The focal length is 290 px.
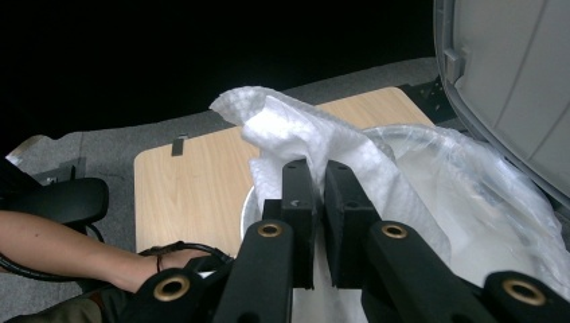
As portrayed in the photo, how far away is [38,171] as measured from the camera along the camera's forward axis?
1376 mm

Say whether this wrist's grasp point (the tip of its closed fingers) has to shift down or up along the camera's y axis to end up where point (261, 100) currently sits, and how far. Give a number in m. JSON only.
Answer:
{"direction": "up", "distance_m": 0.036}

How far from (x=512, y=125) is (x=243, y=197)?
39.2 centimetres

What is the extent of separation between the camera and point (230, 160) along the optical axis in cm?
55.9

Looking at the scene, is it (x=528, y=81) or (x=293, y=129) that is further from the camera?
(x=528, y=81)

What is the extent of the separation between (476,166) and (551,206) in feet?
0.172

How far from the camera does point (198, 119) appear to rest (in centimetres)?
151.4

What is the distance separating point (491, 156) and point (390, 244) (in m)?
0.210

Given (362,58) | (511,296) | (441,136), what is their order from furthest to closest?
(362,58)
(441,136)
(511,296)

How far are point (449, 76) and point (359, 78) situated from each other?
149.4 centimetres

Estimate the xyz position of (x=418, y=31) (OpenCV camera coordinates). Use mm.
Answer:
(676, -654, 1465)

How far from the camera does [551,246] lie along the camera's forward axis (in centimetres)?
19.1

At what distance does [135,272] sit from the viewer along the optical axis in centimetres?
35.0

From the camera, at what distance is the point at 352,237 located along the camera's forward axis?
0.247ft

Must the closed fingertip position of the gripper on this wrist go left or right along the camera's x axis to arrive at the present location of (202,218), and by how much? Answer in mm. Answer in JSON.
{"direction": "left", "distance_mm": 145}

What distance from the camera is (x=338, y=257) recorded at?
77 millimetres

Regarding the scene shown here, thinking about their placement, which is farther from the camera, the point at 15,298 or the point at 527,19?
the point at 15,298

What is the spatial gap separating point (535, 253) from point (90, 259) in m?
0.444

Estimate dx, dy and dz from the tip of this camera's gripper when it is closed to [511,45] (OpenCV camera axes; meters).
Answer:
(0.128, -0.077, 0.062)

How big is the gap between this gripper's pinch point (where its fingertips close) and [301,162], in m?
0.007

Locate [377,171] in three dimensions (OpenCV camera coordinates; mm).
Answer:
(41, 5, 129)

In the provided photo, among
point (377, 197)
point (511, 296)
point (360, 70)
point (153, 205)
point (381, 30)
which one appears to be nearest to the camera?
point (511, 296)

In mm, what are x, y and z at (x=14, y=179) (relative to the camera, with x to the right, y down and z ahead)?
(-1036, 70, 1111)

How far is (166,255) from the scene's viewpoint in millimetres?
348

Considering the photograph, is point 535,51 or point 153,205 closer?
point 535,51

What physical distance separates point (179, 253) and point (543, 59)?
36.7cm

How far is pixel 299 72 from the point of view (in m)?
1.405
